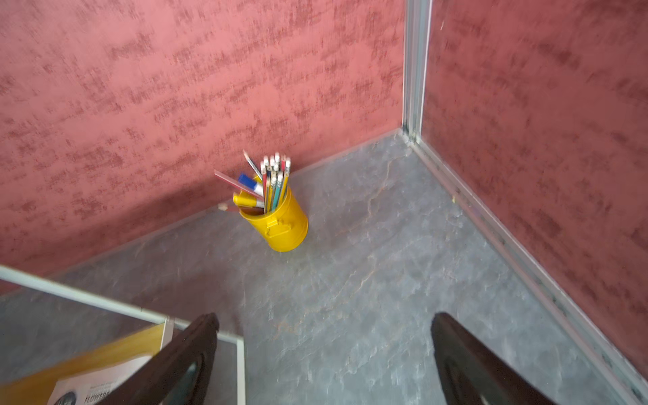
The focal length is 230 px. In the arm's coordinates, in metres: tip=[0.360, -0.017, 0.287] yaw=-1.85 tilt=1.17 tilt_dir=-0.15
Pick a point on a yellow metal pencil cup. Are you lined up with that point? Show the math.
Yellow metal pencil cup: pixel (283, 224)
Where the gripper would land if it went straight down: (378, 376)
Error right in the picture ≈ -0.121 m
Error up in the picture ≈ 0.186 m
Picture right, in the arm's axes = (cos(yaw), sin(yaw)) = (cos(-1.85), sin(-1.85)) = (-0.276, -0.961)
Picture up, in the arm's axes = (-sin(yaw), cos(yaw)) = (0.961, -0.276)
Move = error right · picture right + error up · picture up = -0.121 · (-0.276, -0.961) + 0.186 · (0.961, -0.276) = (0.212, 0.065) m
Target = tip + move = (0.360, -0.017) + (0.212, 0.065) = (0.572, 0.048) m
Length of the move = √(0.212² + 0.065²) = 0.222 m
Lined up (within 0.02 m)? 0.222 ≥ 0.02, so no
